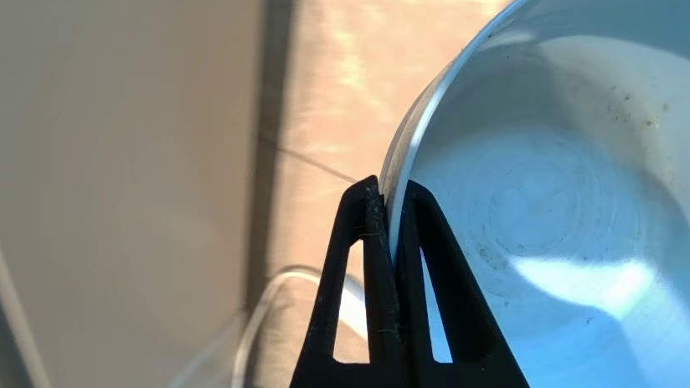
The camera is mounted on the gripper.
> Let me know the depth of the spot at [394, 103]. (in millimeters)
Approximately 628 mm.
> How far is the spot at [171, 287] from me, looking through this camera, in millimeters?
It's about 614 mm away.
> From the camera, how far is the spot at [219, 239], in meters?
Roughly 0.679 m.
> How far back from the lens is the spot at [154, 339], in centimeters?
62.3 cm or so.
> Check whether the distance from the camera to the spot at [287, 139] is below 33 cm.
No.
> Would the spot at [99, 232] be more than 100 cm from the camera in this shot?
No.
